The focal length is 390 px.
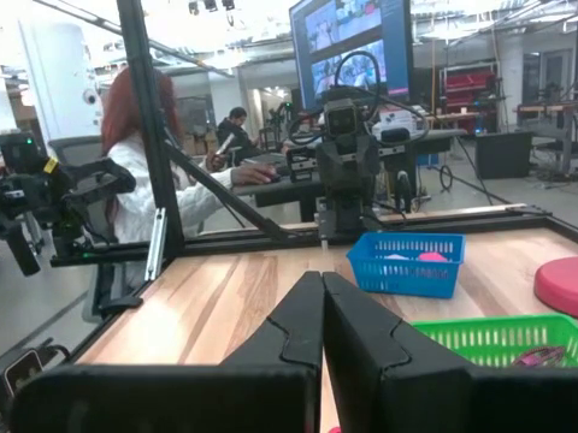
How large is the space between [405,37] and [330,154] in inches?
25.27

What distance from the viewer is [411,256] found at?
61.2 centimetres

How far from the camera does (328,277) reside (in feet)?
0.334

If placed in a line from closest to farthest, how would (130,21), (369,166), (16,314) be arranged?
(369,166), (130,21), (16,314)

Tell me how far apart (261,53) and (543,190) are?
3211mm

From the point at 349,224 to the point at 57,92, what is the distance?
3.466m

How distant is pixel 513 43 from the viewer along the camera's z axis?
13.815ft

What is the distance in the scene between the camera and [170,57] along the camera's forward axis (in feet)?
13.917

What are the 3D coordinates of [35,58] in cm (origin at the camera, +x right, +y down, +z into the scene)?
(-209.8, -131.0, 318.6)

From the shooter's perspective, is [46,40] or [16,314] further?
[46,40]

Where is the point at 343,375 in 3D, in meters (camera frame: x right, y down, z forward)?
(0.011, 0.033, 0.081)

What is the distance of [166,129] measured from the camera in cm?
75.2

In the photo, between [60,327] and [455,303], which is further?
[60,327]

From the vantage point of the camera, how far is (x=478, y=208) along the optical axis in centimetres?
84.7

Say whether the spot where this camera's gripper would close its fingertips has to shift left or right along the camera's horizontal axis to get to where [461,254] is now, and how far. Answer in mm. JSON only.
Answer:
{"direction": "right", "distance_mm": 214}

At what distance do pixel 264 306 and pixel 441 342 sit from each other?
0.853 feet

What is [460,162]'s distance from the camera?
4447 mm

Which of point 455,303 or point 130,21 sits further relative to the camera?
point 130,21

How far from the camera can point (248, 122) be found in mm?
4431

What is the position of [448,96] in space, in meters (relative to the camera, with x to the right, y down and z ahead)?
(1.743, -1.309, 4.282)

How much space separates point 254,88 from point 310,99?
10.218 ft

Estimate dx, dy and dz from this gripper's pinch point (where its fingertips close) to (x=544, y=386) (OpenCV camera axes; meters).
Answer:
(0.014, -0.004, -0.074)

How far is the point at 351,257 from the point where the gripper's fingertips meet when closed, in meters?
0.444

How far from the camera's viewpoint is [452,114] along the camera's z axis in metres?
4.225

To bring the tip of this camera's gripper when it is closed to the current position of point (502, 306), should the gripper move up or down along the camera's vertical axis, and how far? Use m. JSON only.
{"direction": "down", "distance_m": 0.092}

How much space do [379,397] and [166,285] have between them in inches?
25.85

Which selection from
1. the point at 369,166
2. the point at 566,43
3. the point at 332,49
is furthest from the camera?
the point at 566,43
